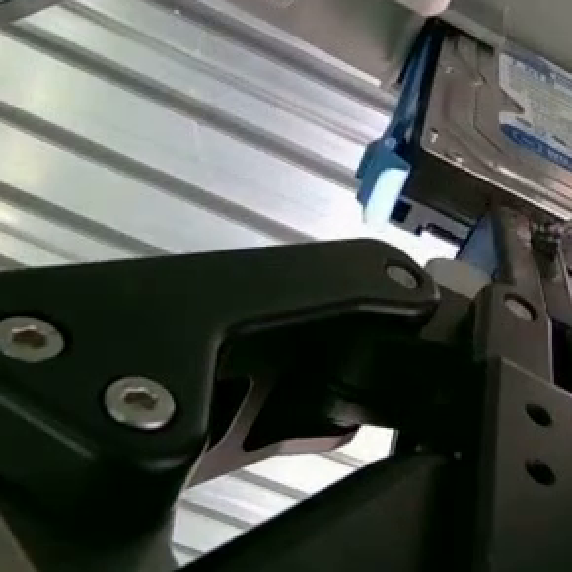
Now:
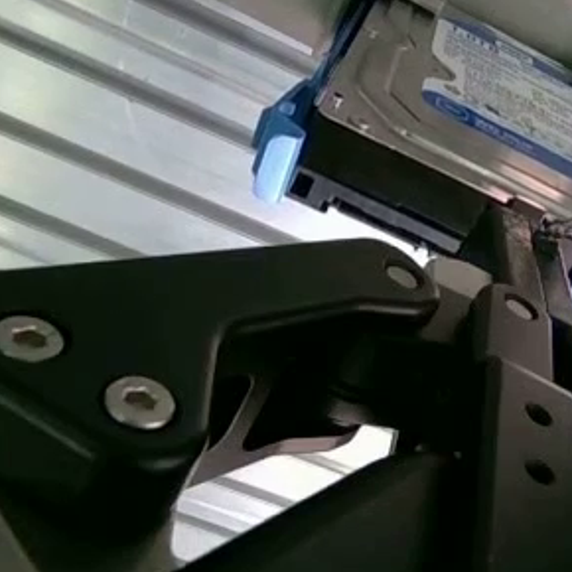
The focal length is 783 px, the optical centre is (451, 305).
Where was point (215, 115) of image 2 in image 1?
[275, 136]
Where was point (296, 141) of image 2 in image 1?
[403, 173]
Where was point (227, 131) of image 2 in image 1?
[286, 151]
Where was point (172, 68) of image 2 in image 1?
[240, 94]
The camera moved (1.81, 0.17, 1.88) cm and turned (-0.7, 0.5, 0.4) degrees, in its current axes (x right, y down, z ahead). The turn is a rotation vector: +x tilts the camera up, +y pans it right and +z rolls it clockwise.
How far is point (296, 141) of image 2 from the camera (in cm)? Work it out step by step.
Match in image 1: (403, 173)
Lens distortion: small
Without the rotation = (403, 173) rotated by (0.7, -0.5, -0.4) degrees = (395, 163)
Shift in x = 395 - 296 = 99 px
Pixels from centre = 395 - 451 = -56 px
Depth = (focal length * move right - pixels from centre * move ahead) / shift = (783 * 1.81 - (-56) * 1.88) / 99 = (1417.23 - (-105.28)) / 99 = 1522.51 / 99 = 15.4 cm
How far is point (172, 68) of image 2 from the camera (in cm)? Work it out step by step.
Match in image 1: (240, 94)
Lens distortion: small
Without the rotation = (240, 94) rotated by (0.7, -0.5, -0.4) degrees = (230, 85)
Shift in x = 230 - 172 = 58 px
Pixels from centre = 230 - 451 = -221 px
Depth = (focal length * move right - pixels from centre * move ahead) / shift = (783 * 1.81 - (-221) * 1.88) / 58 = (1417.23 - (-415.48)) / 58 = 1832.71 / 58 = 31.6 cm
